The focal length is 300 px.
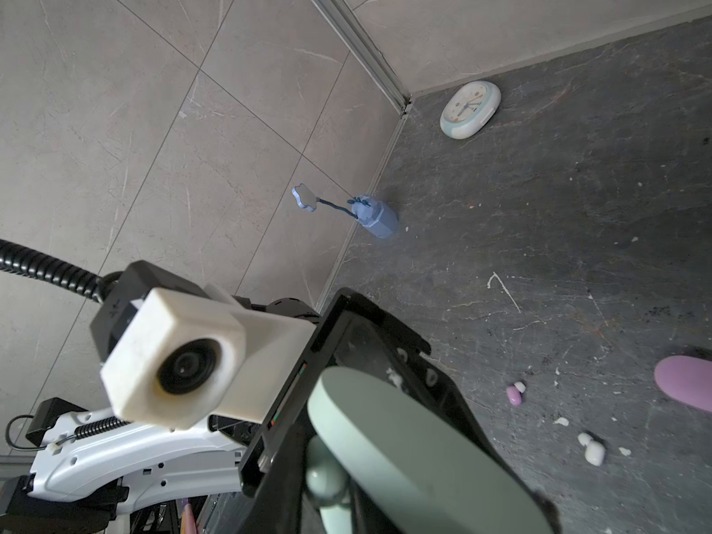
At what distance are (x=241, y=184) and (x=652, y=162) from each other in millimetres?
648

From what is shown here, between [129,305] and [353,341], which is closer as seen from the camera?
[129,305]

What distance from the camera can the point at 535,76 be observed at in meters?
0.558

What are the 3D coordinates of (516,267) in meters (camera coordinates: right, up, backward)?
(0.231, -0.001, -0.460)

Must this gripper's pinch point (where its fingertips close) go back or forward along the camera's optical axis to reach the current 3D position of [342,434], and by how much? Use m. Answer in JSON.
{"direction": "back", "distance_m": 0.027}

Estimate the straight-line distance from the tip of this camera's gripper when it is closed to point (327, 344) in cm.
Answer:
4.3

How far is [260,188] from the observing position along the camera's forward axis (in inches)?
25.66

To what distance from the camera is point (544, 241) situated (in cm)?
44.8

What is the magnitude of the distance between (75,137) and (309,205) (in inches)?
15.39

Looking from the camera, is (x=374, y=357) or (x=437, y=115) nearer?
(x=374, y=357)

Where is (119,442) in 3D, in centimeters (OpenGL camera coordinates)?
(-21.1, -14.7, -24.7)

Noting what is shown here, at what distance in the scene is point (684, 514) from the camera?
0.290 meters

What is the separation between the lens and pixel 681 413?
31.2 centimetres

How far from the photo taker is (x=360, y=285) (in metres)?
0.660

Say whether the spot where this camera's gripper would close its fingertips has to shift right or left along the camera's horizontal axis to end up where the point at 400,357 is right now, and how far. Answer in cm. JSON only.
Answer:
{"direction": "right", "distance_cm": 2.6}

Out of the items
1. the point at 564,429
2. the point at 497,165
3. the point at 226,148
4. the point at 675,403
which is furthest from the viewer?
the point at 226,148

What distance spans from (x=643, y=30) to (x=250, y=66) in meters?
0.637

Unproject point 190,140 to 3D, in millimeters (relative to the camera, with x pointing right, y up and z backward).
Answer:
(-319, 228, -547)

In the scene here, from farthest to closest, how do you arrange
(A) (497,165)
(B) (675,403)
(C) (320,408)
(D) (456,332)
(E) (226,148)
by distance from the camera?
(E) (226,148)
(A) (497,165)
(D) (456,332)
(B) (675,403)
(C) (320,408)

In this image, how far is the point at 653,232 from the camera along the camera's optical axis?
376 mm

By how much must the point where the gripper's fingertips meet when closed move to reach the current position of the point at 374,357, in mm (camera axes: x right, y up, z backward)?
(16, 19, -19)

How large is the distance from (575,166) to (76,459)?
0.669 m

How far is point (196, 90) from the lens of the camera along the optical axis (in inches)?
21.21

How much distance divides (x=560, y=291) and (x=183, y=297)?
45.2 cm

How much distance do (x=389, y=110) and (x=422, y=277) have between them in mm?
503

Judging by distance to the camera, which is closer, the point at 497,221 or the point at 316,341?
the point at 316,341

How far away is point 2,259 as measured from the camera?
110 millimetres
